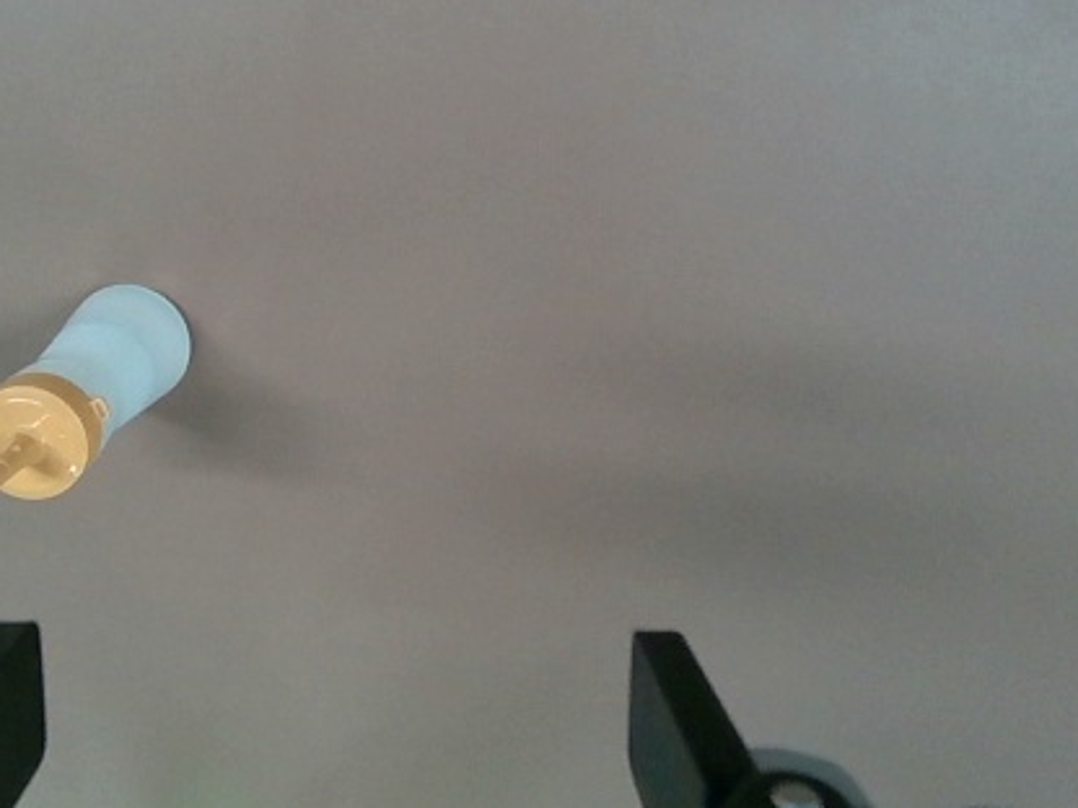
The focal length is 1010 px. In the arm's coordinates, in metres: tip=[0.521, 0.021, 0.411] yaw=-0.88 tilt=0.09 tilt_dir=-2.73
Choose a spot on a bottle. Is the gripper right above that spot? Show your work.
Bottle: pixel (120, 353)
Spot straight below the gripper: (401, 247)
Error right in the image ≈ -0.139 m
Error up in the image ≈ -0.039 m
Image right, in the arm's axes = (cos(yaw), sin(yaw)) = (cos(-0.88), sin(-0.88)) = (0.637, -0.771)
Image up, in the arm's axes = (-sin(yaw), cos(yaw)) = (0.771, 0.637)
Move = error right × image right + error up × image up = -0.139 × (0.637, -0.771) + (-0.039) × (0.771, 0.637) = (-0.119, 0.082) m
Goal = tip + move = (0.521, 0.021) + (-0.119, 0.082) = (0.402, 0.103) m
Length of the move = √((-0.119)² + 0.082²) = 0.145 m
Lined up (within 0.02 m)? 0.145 ≥ 0.02, so no
